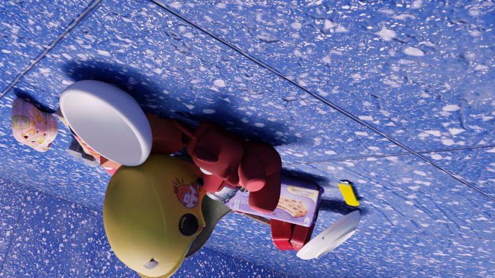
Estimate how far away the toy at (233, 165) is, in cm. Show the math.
Edge pixels: (173, 122), (281, 162)
Actual size across the line of sight ≈ 19.9 cm
Size in the image = sqrt((281 - 173)^2 + (162 - 122)^2) = 115 px
Focal length ≈ 510 px
Distance = focal length * actual size / size in the image = 510 * 19.9 / 115 = 88.3 cm
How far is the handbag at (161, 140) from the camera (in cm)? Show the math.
Edge pixels: (100, 164), (190, 133)
Actual size across the line of sight ≈ 18.5 cm
Size in the image = sqrt((190 - 100)^2 + (164 - 133)^2) = 95 px
Distance = focal length * actual size / size in the image = 510 * 18.5 / 95 = 99.3 cm
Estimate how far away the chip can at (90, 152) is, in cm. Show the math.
Edge pixels: (73, 134), (120, 166)
Actual size across the line of sight ≈ 12.3 cm
Size in the image = sqrt((120 - 73)^2 + (166 - 134)^2) = 57 px
Distance = focal length * actual size / size in the image = 510 * 12.3 / 57 = 110.1 cm
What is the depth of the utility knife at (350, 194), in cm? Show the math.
Edge pixels: (342, 180), (354, 206)
Actual size across the line of sight ≈ 6.0 cm
Size in the image = sqrt((354 - 342)^2 + (206 - 180)^2) = 29 px
Distance = focal length * actual size / size in the image = 510 * 6.0 / 29 = 105.5 cm
